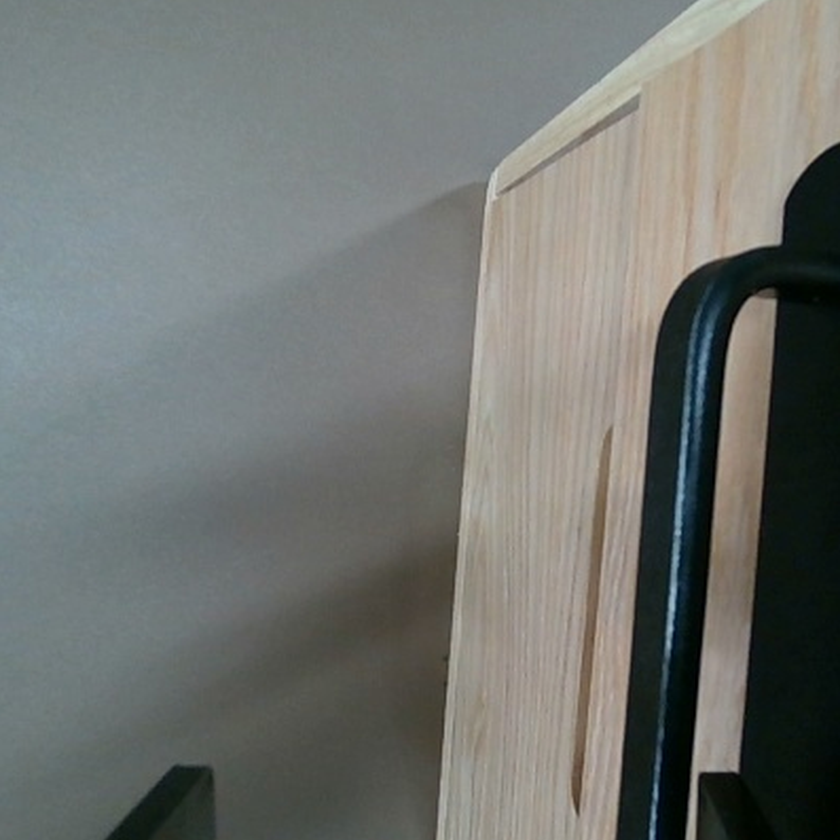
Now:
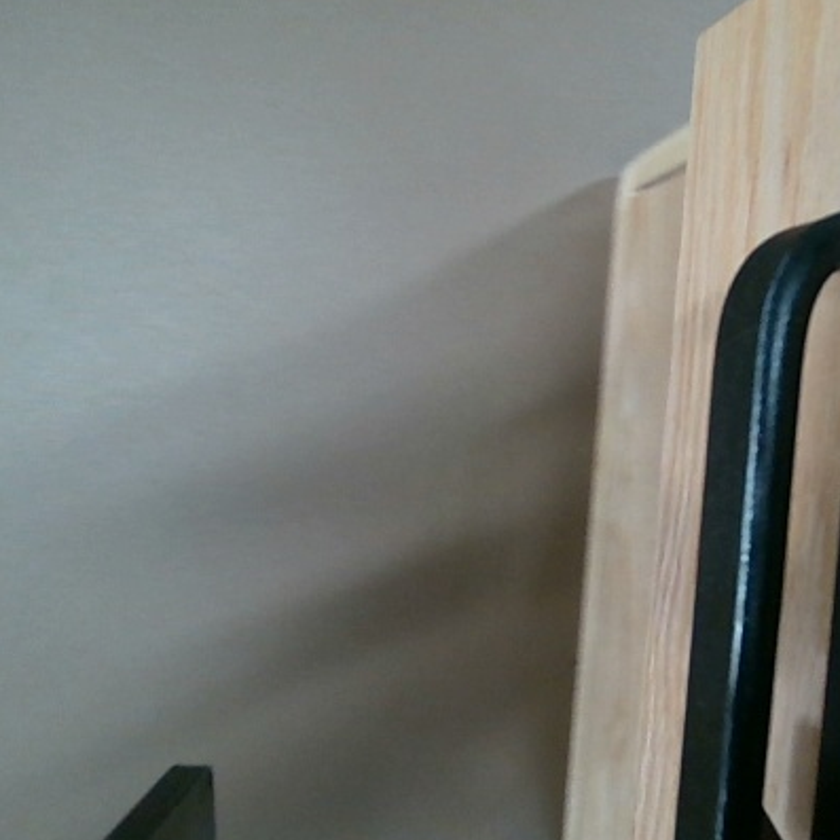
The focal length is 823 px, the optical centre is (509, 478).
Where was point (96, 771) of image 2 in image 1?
out of view
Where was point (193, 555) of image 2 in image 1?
[47, 550]
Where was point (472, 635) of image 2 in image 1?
[340, 631]
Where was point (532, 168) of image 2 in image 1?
[397, 170]
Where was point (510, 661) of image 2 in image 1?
[380, 656]
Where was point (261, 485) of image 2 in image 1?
[119, 480]
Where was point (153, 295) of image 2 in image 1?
[3, 287]
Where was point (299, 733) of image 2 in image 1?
[160, 730]
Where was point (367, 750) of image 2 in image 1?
[231, 746]
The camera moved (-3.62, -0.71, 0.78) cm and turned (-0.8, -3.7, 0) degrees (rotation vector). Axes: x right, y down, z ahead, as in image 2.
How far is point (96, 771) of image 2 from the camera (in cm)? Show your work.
In image 1: out of view, so can't triangulate
Depth ≈ 33.1 cm
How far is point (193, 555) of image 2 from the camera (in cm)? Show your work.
In image 1: (47, 550)
Lens distortion: small
Without the rotation = (47, 550) rotated by (0.8, 3.7, 0) degrees = (115, 536)
Disparity in x = 115 - 193 = -78 px
Pixels from centre = 115 - 509 = -394 px
Depth = (focal length × move right - pixels from centre × move ahead) / disparity = (823 × (-3.62) - (-394) × 0.78) / (-78) = (-2979.26 - (-307.32)) / (-78) = -2671.94 / (-78) = 34.3 cm
